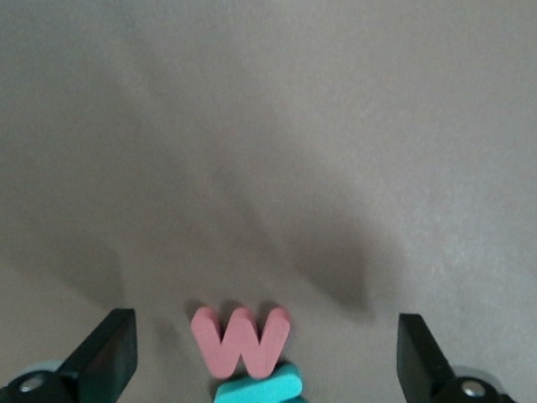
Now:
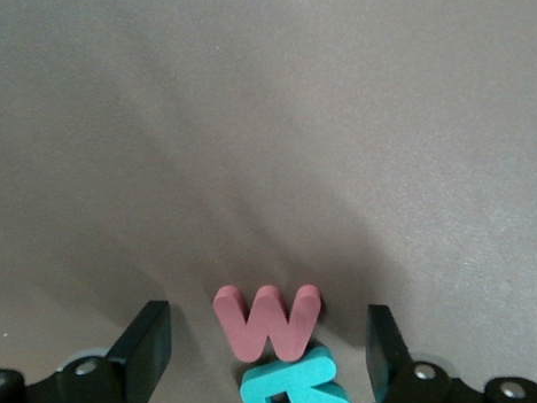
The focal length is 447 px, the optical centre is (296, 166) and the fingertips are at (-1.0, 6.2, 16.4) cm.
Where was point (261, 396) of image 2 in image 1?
out of view
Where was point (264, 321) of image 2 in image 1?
[238, 341]
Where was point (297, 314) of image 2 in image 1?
[268, 335]
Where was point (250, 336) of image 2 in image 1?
[224, 355]
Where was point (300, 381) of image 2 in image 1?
[269, 396]
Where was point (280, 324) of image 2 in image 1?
[252, 344]
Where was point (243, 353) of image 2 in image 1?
[217, 369]
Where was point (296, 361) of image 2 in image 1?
[266, 378]
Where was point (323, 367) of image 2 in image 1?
[290, 384]
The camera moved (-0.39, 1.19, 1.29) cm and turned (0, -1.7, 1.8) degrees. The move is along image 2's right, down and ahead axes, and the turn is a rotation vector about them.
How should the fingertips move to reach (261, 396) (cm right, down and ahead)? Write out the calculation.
Same point in image 1: out of view, so can't triangulate
Estimated depth ~ 15.1 cm
Right of the camera = (x - centre x) * depth / focal length = (261 - 296) * 15.1 / 447 = -1.2 cm
Down from the camera = (y - centre y) * depth / focal length = (396 - 166) * 15.1 / 447 = 7.8 cm
From the fingertips = (right, down, depth) - fingertips = (-1.2, 7.8, 15.1) - (-1.0, 6.2, 16.4) = (-0.2, 1.6, -1.3) cm
Is that point where the fingertips would close? maybe
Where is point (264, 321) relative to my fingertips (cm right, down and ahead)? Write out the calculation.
Same point in image 1: (238, 341)
Lens distortion: small
With the camera's turn undone = (238, 341) rotated by (0, 1.7, -1.8) degrees = (257, 342)
Shift in y = 342 - 321 = 21 px
Pixels from centre = 342 - 166 = 176 px
Depth = (focal length * move down - pixels from centre * move ahead) / shift = (447 * 1.19 - 176 * 1.29) / 21 = (531.93 - 227.04) / 21 = 304.89 / 21 = 14.5 cm
Right of the camera = (x - centre x) * depth / focal length = (264 - 296) * 14.5 / 447 = -1.0 cm
Down from the camera = (y - centre y) * depth / focal length = (321 - 166) * 14.5 / 447 = 5.0 cm
From the fingertips = (right, down, depth) - fingertips = (-1.0, 5.0, 14.5) - (-1.0, 6.2, 16.4) = (0.0, -1.2, -1.9) cm
Is that point where the fingertips would close? maybe
